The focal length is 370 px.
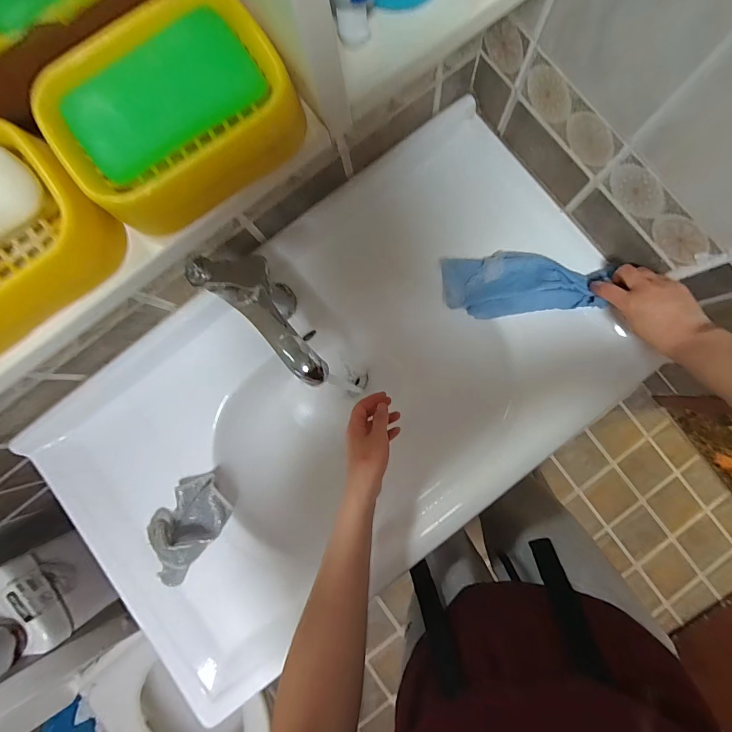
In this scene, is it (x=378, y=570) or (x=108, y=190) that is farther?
(x=378, y=570)

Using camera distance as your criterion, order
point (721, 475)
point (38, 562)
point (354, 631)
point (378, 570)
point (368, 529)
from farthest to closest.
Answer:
point (721, 475)
point (38, 562)
point (378, 570)
point (368, 529)
point (354, 631)

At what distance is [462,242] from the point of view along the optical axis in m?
0.539

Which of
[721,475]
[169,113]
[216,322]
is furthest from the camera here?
[721,475]

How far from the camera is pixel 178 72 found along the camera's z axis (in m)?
0.189

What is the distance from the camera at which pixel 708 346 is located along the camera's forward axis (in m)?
0.346

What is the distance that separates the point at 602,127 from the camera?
0.366 m

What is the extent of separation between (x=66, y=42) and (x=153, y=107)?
0.169 ft

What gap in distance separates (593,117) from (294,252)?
0.408m

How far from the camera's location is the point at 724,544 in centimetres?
120.5

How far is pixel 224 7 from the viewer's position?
18.5cm

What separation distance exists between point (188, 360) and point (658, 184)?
627 mm

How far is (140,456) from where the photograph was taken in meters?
0.571

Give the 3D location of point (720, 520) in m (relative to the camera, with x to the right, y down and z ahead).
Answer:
(1.220, 0.524, 1.213)

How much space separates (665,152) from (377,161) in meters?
0.337

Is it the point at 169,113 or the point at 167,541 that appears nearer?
the point at 169,113

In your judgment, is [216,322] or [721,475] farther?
[721,475]

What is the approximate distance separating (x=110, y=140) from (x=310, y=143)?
10.4 centimetres

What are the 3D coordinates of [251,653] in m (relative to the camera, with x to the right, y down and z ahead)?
(-0.156, 0.396, 0.546)

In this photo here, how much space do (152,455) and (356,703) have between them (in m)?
0.412

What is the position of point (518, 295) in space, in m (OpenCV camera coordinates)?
(0.219, -0.103, 0.509)

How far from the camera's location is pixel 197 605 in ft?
1.815

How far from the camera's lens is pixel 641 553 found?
1237 millimetres
